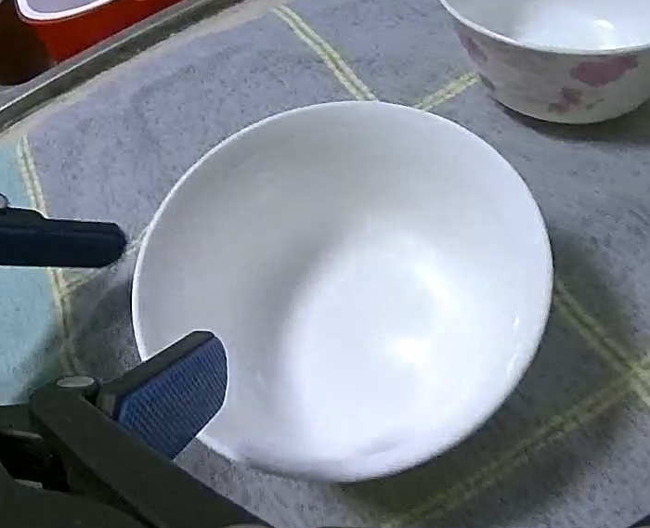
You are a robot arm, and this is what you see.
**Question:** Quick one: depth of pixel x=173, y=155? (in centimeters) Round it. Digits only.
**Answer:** 30

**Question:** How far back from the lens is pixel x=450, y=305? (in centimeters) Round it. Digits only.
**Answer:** 20

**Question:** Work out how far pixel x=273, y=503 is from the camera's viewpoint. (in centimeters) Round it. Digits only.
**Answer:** 20

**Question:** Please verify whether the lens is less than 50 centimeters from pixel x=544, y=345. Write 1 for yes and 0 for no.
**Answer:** 1

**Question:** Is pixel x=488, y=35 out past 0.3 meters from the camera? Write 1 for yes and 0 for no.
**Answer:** 0

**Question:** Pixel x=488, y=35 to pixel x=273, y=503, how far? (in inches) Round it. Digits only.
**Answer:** 7

